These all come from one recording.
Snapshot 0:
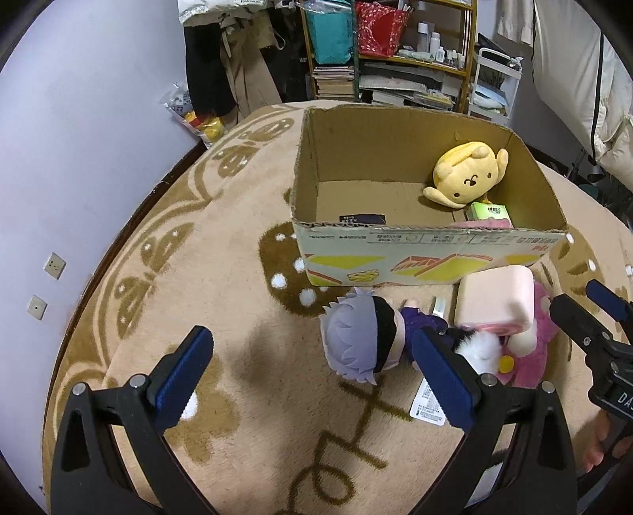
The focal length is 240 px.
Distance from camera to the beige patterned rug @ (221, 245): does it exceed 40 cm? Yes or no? no
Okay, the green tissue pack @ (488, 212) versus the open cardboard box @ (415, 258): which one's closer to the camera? the open cardboard box
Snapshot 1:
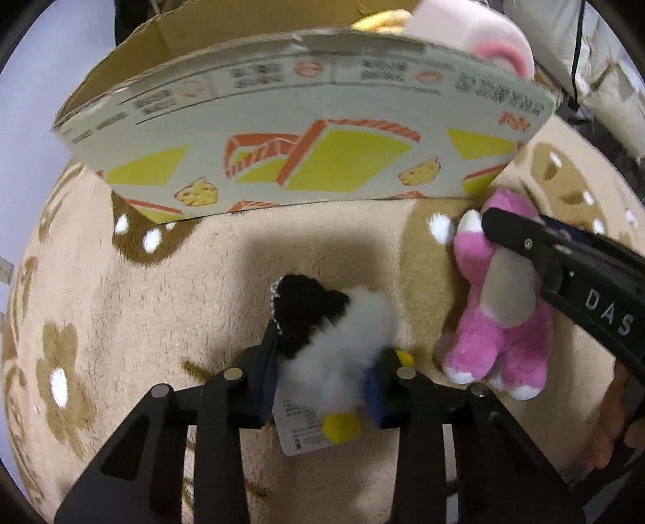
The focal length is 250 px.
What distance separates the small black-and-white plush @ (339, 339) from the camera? about 10 cm
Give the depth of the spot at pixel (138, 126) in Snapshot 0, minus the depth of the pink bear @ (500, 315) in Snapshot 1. 65 cm
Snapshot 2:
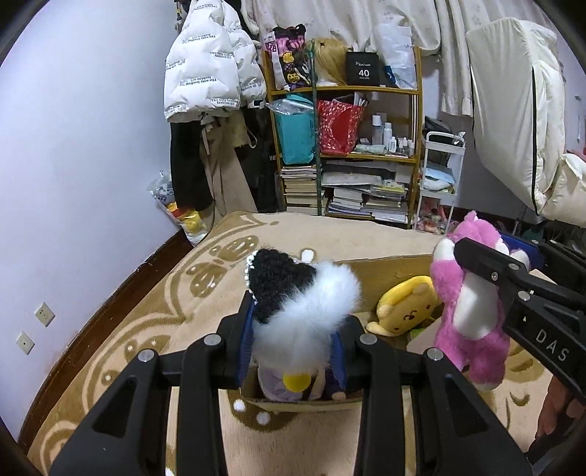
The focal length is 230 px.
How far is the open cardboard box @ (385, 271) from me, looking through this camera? about 25 cm
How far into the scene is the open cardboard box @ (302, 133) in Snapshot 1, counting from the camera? about 8 cm
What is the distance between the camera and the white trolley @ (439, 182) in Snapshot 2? about 85 cm
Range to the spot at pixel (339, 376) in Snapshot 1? about 9 cm
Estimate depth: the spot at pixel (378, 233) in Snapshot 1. about 13 cm
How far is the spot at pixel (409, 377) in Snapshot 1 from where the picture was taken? about 8 cm
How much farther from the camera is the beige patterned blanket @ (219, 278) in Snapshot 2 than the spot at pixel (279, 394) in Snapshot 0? 22 cm
